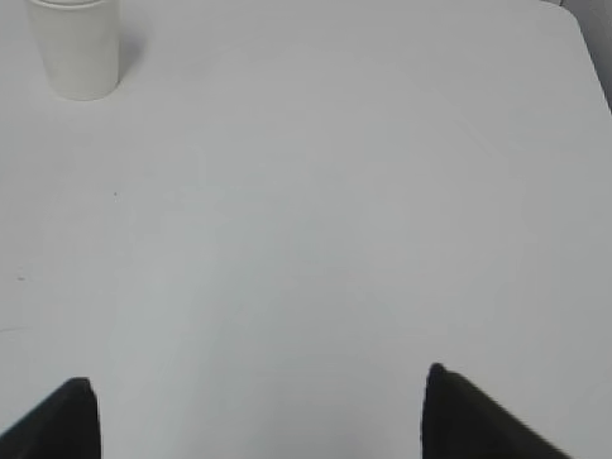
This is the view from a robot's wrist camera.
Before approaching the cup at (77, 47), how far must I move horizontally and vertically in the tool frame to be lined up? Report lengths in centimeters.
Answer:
left by 12.2 cm, up by 4.1 cm
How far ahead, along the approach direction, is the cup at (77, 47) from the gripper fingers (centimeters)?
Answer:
37.0 cm
